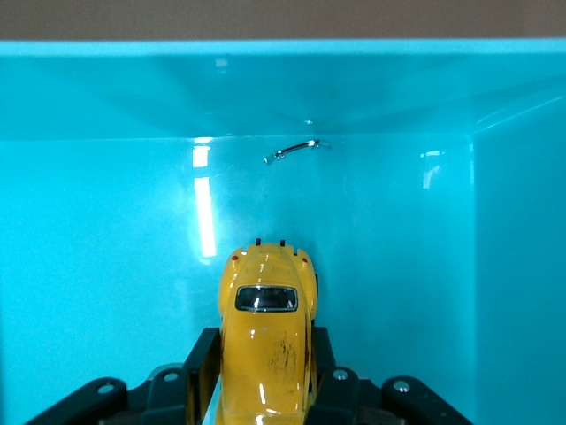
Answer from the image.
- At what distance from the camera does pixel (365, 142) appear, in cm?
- Approx. 20 cm.
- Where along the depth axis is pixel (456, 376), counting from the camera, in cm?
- Approx. 21 cm.
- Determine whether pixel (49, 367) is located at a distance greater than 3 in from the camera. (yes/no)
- Yes.
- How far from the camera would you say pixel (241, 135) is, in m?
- Approx. 0.20 m.
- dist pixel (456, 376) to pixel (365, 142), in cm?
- Approx. 16 cm.
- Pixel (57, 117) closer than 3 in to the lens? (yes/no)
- No.
